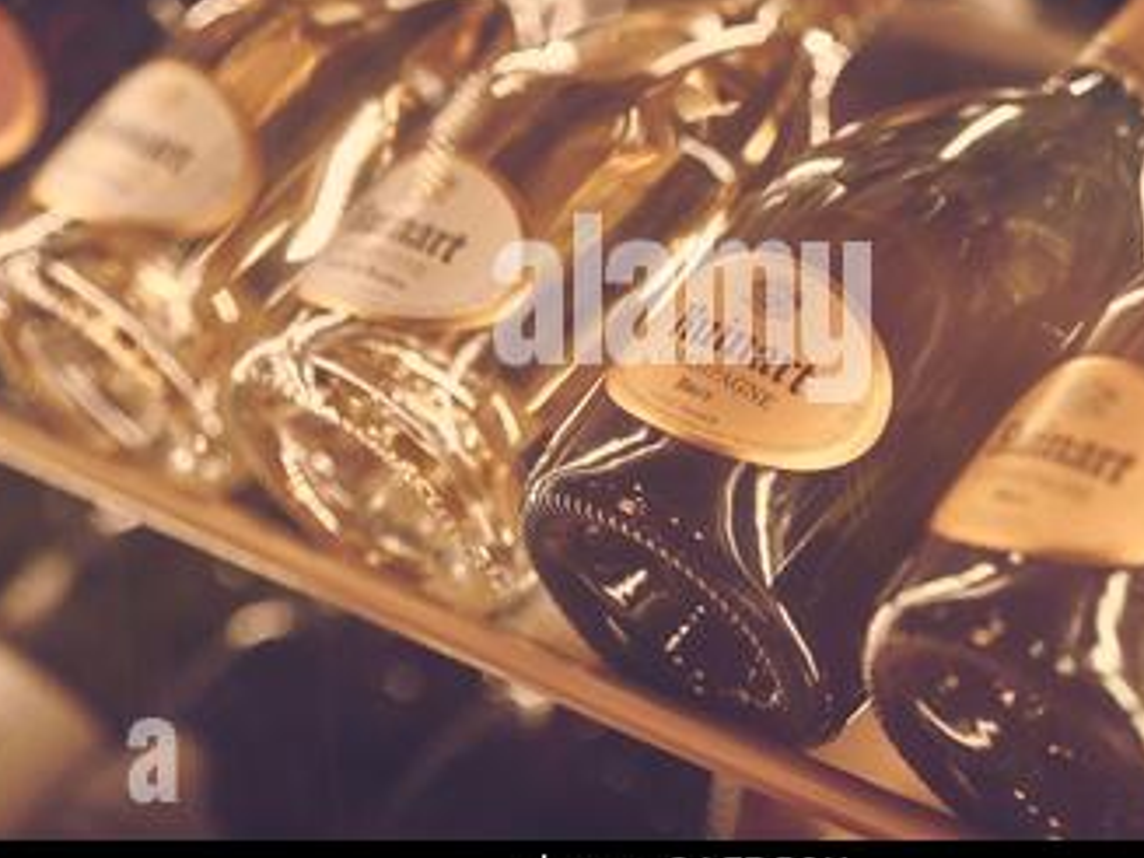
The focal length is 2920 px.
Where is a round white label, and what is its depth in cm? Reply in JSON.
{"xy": [760, 365], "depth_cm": 77.5}
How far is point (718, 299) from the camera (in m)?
0.788
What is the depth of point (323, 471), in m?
0.911
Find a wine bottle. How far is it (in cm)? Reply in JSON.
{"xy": [855, 369], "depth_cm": 78.1}
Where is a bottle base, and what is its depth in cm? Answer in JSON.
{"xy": [1023, 744], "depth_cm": 75.6}
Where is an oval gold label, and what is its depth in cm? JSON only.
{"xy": [1089, 474], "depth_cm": 72.2}
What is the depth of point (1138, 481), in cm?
72.1
